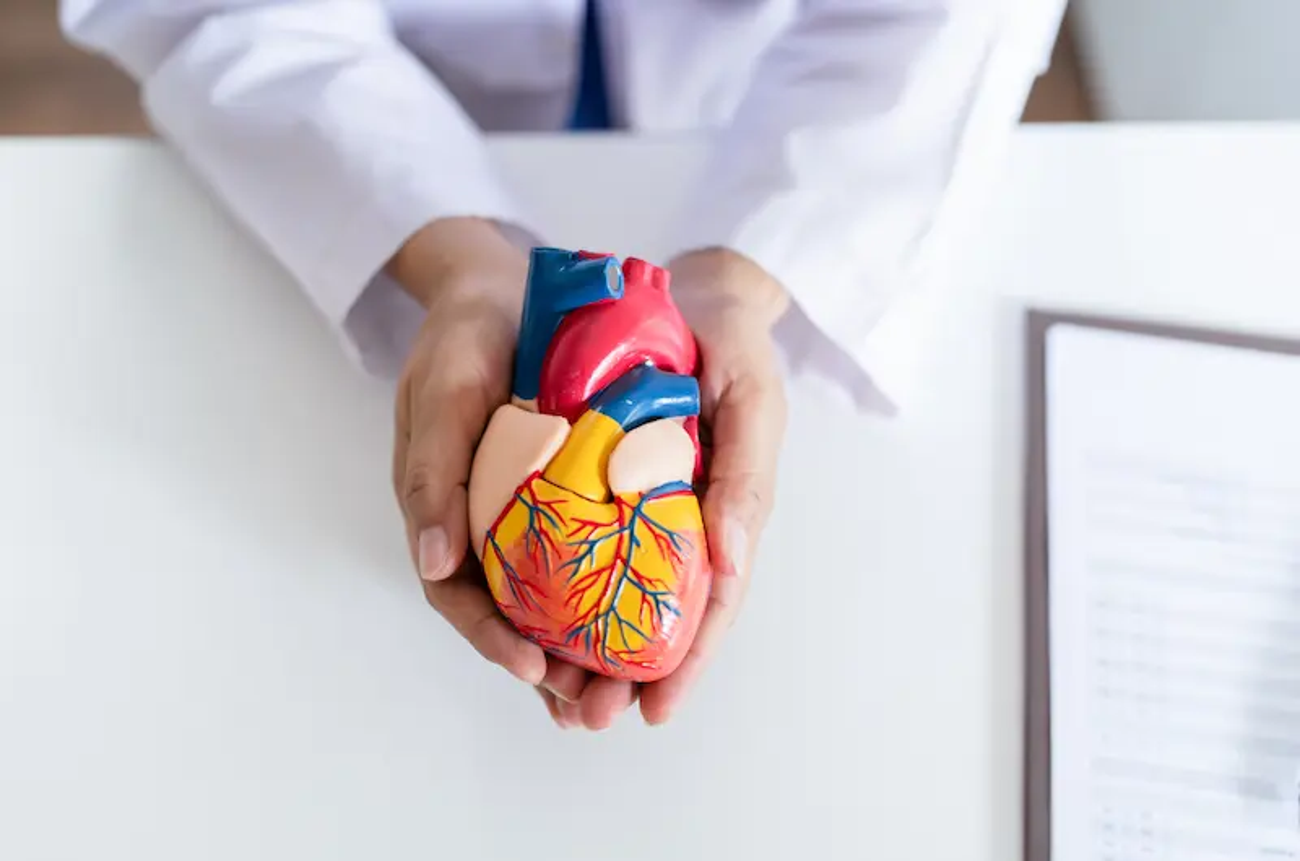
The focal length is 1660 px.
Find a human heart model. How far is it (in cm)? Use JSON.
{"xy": [597, 470], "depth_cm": 50.9}
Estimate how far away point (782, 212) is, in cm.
64.9
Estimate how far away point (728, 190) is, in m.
0.66
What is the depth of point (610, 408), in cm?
51.7
